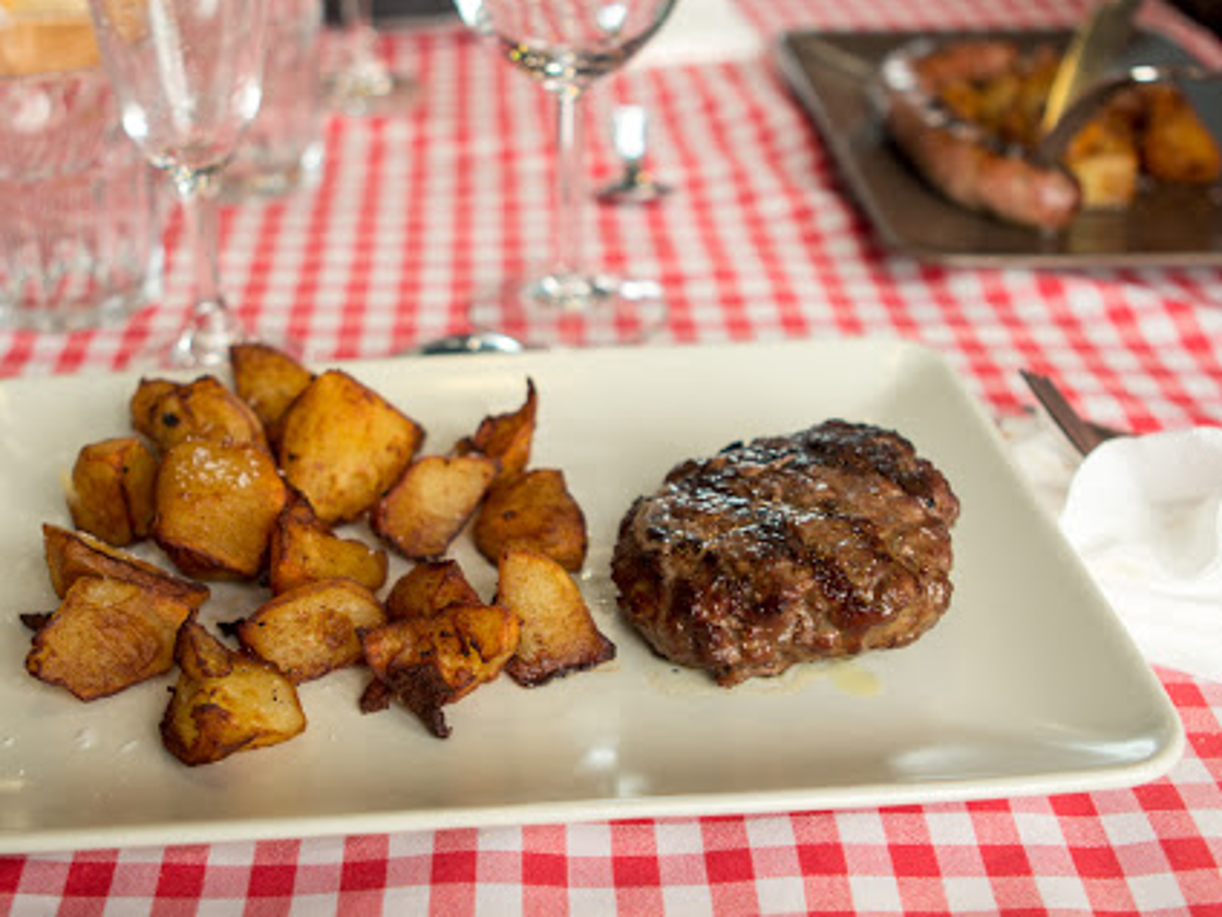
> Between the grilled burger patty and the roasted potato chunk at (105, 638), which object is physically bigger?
The grilled burger patty is the larger one.
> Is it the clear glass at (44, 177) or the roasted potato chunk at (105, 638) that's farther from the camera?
That's the clear glass.
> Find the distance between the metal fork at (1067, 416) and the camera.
60.2 cm from the camera.
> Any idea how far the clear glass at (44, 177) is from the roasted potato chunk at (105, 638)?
Approximately 24.5 cm.
